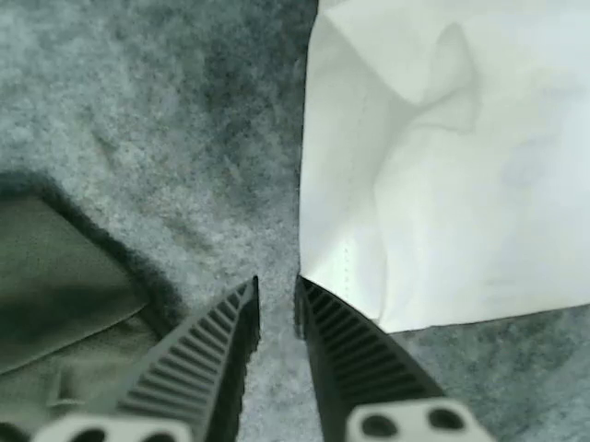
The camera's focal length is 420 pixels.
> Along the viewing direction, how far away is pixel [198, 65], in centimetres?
about 11.0 cm
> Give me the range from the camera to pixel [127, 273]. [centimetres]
about 13.4 cm
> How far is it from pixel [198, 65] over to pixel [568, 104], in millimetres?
about 111 mm
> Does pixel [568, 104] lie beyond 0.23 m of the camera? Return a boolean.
false
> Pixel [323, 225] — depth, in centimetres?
about 14.1 cm
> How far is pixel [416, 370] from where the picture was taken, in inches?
about 3.5 in
